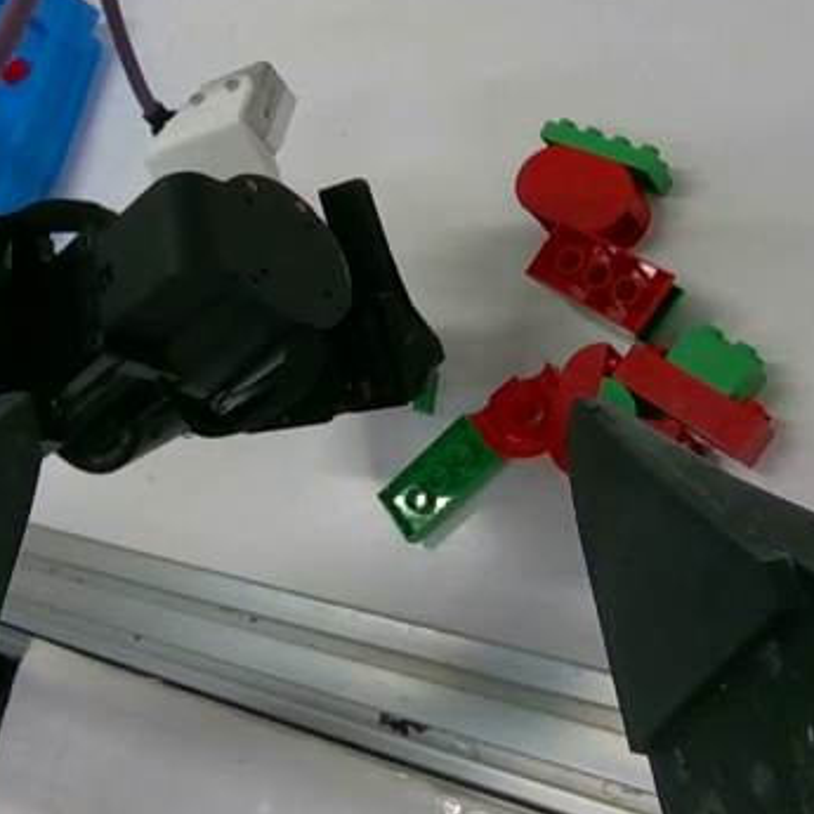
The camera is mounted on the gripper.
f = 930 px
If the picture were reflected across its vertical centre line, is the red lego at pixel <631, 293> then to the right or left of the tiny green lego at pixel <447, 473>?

left

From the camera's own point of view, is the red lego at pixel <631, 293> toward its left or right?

right

